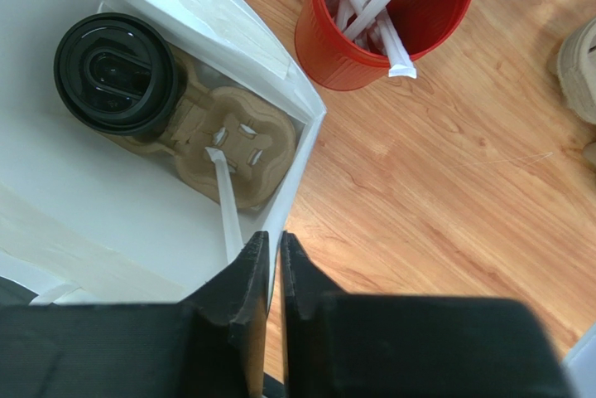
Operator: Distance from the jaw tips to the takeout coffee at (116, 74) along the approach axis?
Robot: 137 mm
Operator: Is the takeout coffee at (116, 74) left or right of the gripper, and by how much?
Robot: 107 mm left
